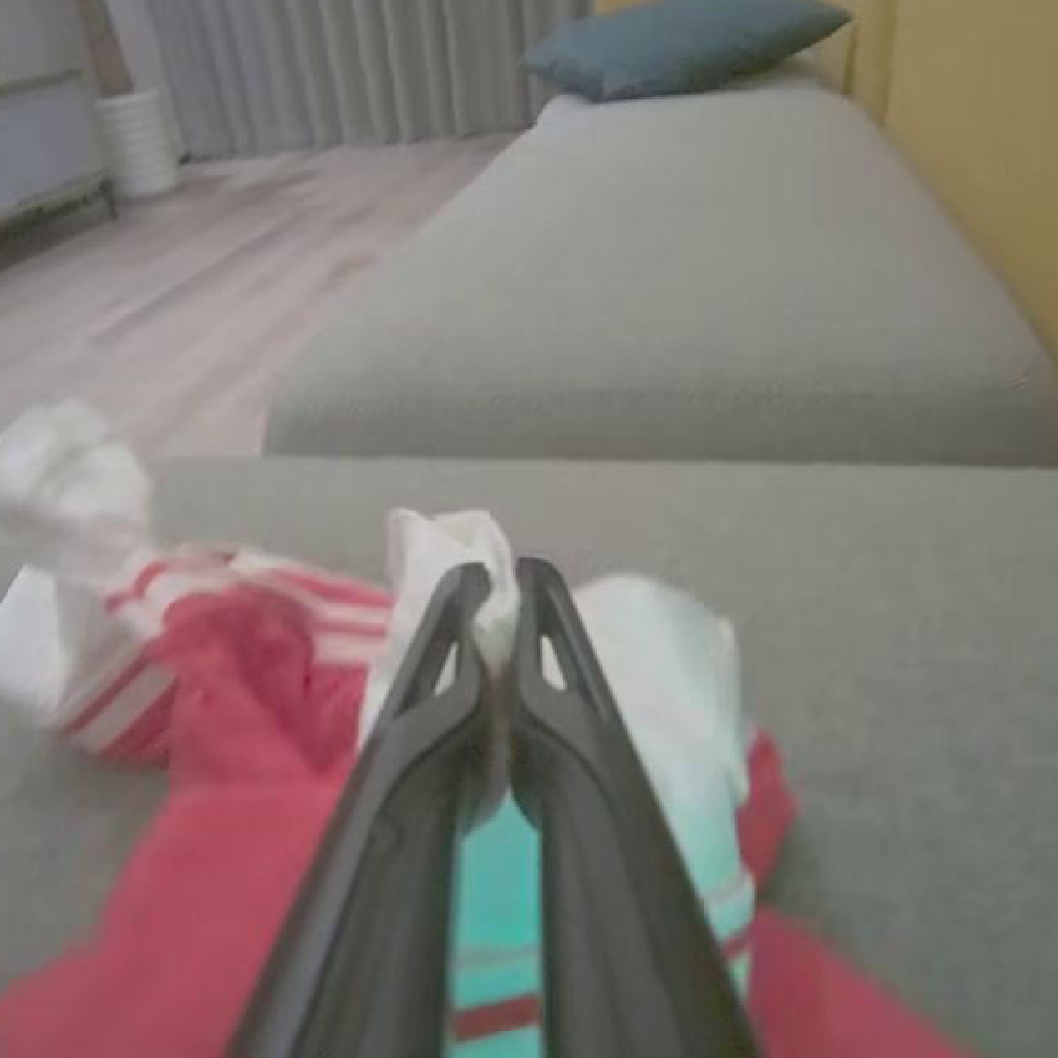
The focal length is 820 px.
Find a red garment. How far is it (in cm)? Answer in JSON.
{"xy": [233, 642], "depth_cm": 18.7}
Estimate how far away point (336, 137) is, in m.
3.678
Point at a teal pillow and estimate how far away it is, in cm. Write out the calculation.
Pixel: (657, 49)
Edges: (546, 79), (832, 6)
Size in the image = √((832 − 546)² + (79 − 6)²) = 295 px
True size ≈ 52.1 cm
Depth = focal length × true size / size in the image = 820 × 52.1 / 295 = 144.8 cm
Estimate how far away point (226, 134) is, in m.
3.774
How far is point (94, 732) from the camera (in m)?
0.243
